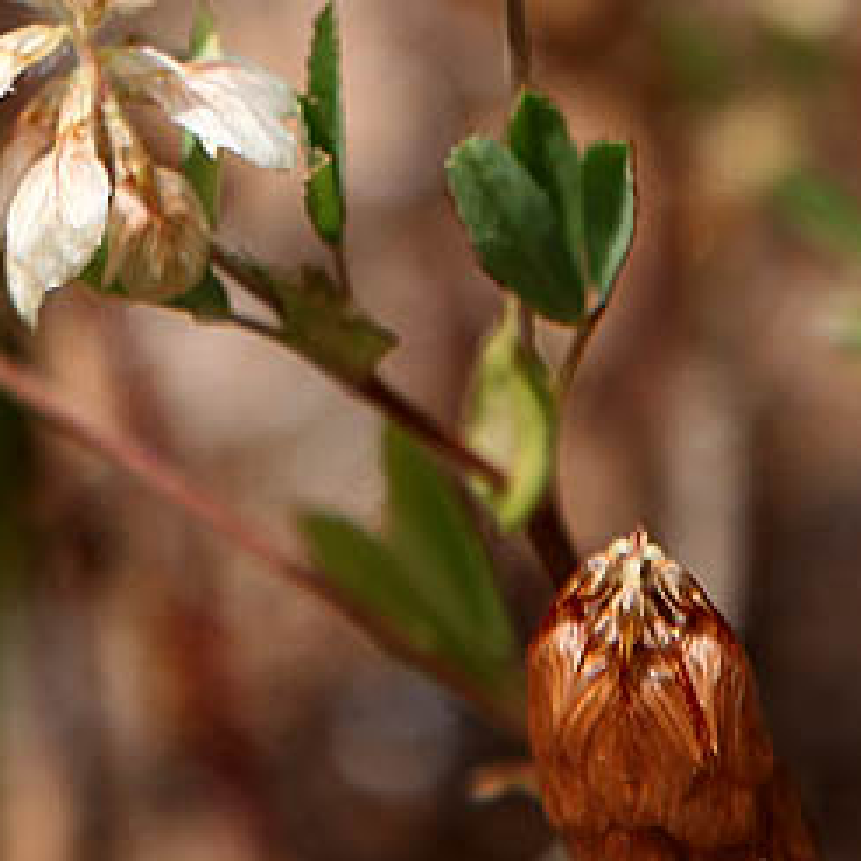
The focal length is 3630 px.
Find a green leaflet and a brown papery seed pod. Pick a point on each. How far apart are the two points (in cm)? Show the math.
Green leaflet: at (421, 565), depth ≈ 13.5 cm
Brown papery seed pod: at (684, 803), depth ≈ 11.0 cm
Gap in the image plane ≈ 0.8 cm
Depth gap = 13.5 − 11.0 = 2.5 cm
Total distance = √(gap in the image plane² + depth gap²) = √(0.8² + 2.5²) = 2.6 cm
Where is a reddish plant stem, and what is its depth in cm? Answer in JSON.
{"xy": [120, 456], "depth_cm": 13.0}
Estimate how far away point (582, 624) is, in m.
0.110
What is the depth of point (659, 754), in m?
0.109
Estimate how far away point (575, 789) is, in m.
0.111
